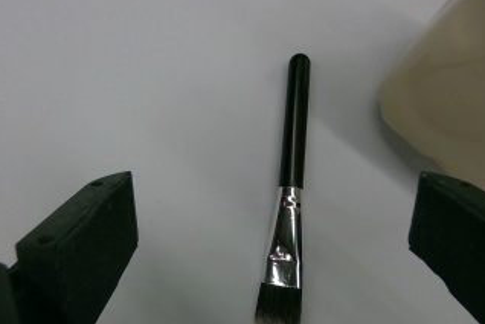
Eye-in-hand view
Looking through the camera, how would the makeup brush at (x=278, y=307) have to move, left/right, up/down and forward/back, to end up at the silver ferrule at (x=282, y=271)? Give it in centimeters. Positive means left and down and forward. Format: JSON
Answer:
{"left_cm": -0.3, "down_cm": -1.5, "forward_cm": 0.5}
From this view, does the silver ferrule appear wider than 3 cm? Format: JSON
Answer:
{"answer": false}
